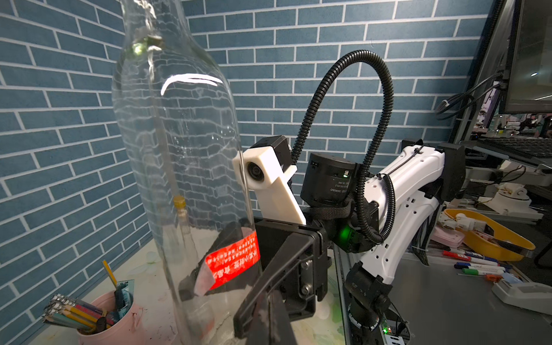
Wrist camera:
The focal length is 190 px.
For the tool tip to get to the bottle at pixel (177, 78), move it four centimetres to the left, nine centimetres up and three centimetres forward.
